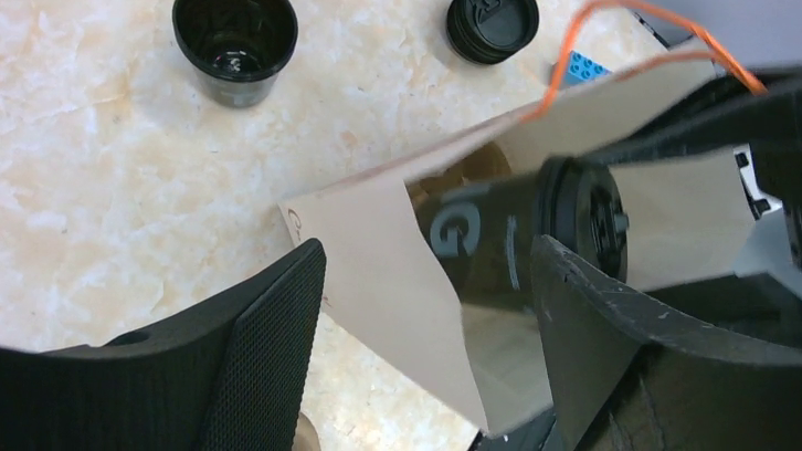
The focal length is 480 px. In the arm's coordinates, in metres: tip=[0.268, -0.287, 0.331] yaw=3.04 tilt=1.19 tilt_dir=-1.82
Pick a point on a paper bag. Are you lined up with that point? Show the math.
Paper bag: at (675, 251)
Where the gripper would land if lowered vertically: (311, 302)
Gap right in the image: about 0.166 m
Gap up in the image: about 0.017 m
Image right, in the arm's axes = (cos(yaw), sin(yaw)) = (cos(3.04), sin(3.04)) = (-0.995, 0.101)
Image up, in the arm's axes = (-sin(yaw), cos(yaw)) = (-0.101, -0.995)
Move = gap right * image right + gap up * image up = 0.166 * (-0.995, 0.101) + 0.017 * (-0.101, -0.995) = (-0.167, 0.000) m
Target = tip + move = (0.268, -0.287) + (-0.167, 0.000) = (0.101, -0.287) m
Distance to move = sqrt((-0.167)^2 + 0.000^2) = 0.167 m
Lined up (within 0.02 m)? 0.167 >= 0.02, so no
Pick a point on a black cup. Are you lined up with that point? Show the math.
Black cup: at (232, 11)
Where the gripper would land if lowered vertically: (311, 302)
Gap right in the image: about -0.091 m
Gap up in the image: about 0.235 m
Image right, in the arm's axes = (cos(yaw), sin(yaw)) = (cos(3.04), sin(3.04)) = (-0.995, 0.101)
Image up, in the arm's axes = (-sin(yaw), cos(yaw)) = (-0.101, -0.995)
Move = gap right * image right + gap up * image up = -0.091 * (-0.995, 0.101) + 0.235 * (-0.101, -0.995) = (0.067, -0.243) m
Target = tip + move = (0.268, -0.287) + (0.067, -0.243) = (0.335, -0.530) m
Distance to move = sqrt(0.067^2 + (-0.243)^2) = 0.252 m
Lined up (within 0.02 m)? 0.252 >= 0.02, so no
